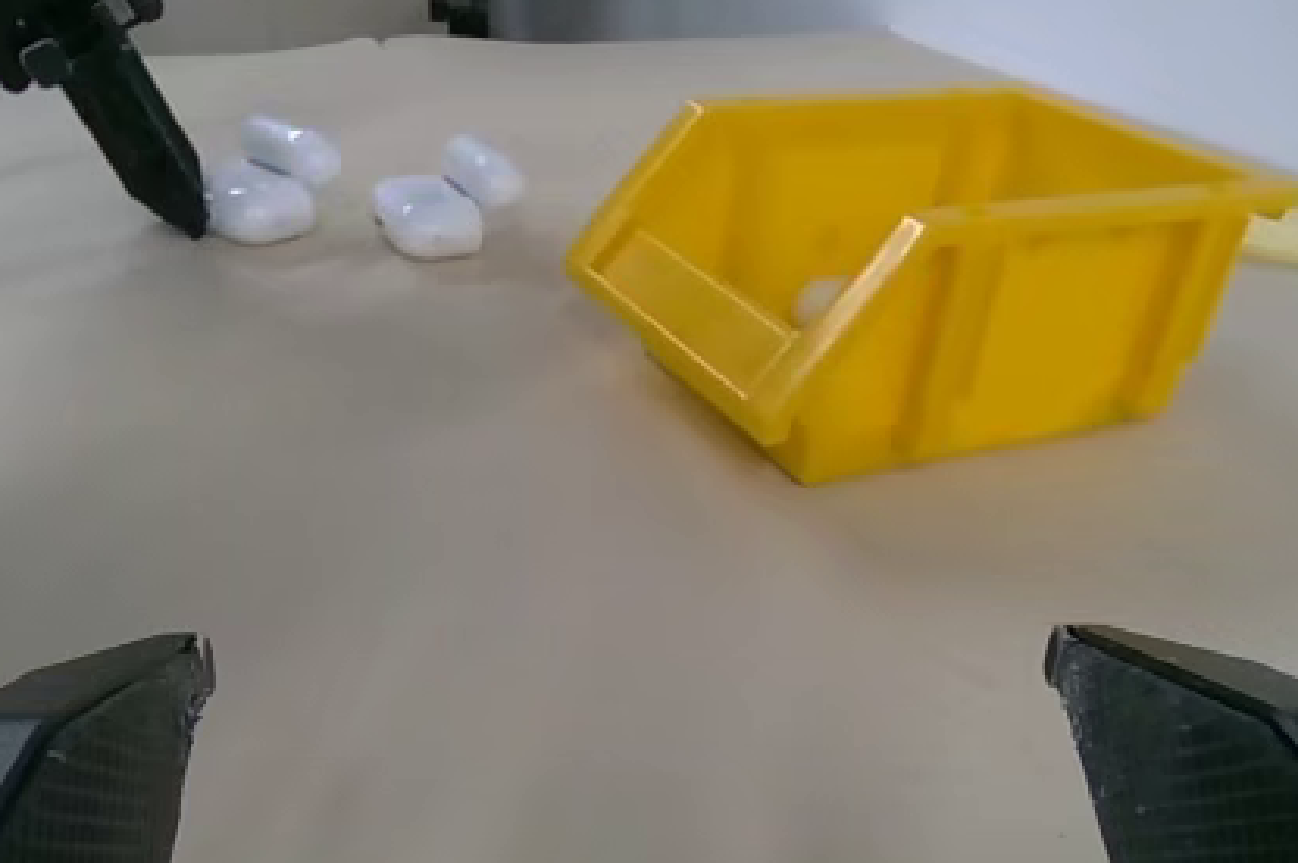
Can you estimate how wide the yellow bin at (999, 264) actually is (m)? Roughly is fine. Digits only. 0.20
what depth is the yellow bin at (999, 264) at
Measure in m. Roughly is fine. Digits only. 0.33
